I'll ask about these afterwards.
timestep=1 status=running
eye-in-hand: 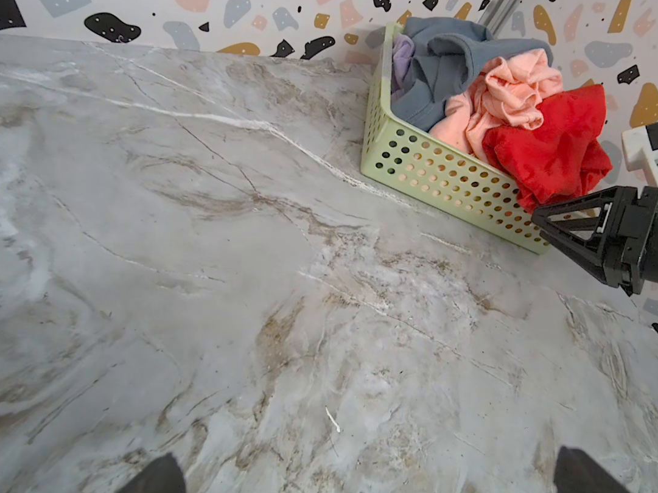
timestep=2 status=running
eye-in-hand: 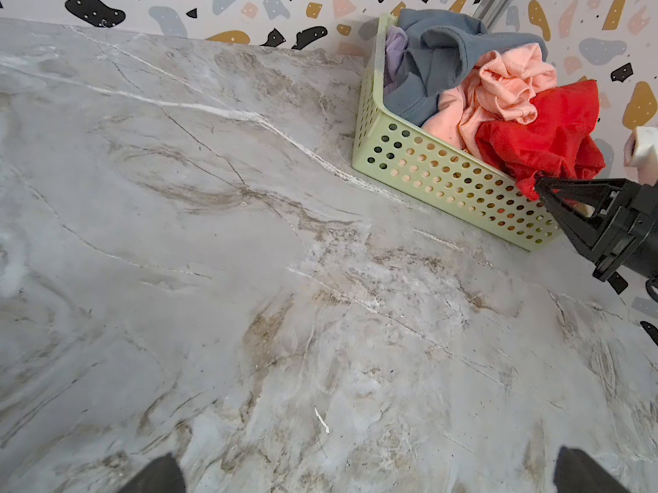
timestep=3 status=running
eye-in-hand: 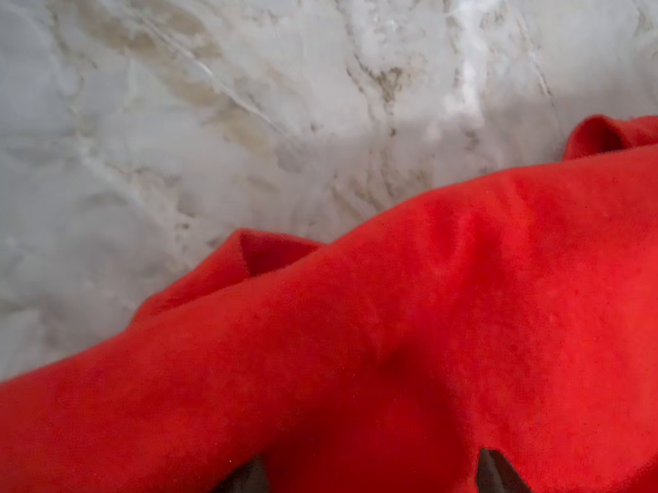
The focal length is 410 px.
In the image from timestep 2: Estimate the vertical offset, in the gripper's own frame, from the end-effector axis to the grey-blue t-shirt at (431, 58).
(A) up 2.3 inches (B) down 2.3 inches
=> A
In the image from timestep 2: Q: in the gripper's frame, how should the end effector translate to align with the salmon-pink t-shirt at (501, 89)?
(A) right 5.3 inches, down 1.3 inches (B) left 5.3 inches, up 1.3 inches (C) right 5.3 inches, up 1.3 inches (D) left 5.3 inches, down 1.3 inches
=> C
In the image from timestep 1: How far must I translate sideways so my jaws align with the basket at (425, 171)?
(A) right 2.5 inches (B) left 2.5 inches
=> A
